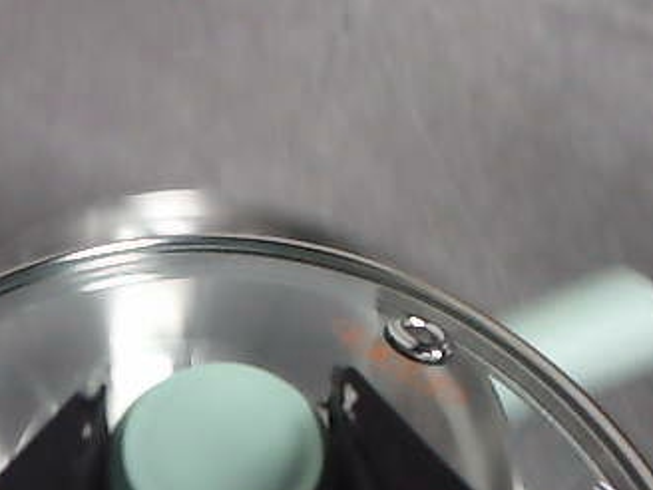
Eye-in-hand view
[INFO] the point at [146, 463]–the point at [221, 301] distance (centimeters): 8.4
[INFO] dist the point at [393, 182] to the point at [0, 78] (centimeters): 20.2
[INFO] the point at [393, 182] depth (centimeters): 45.4
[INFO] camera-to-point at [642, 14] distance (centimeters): 55.4
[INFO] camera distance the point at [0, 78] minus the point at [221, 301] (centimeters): 24.5
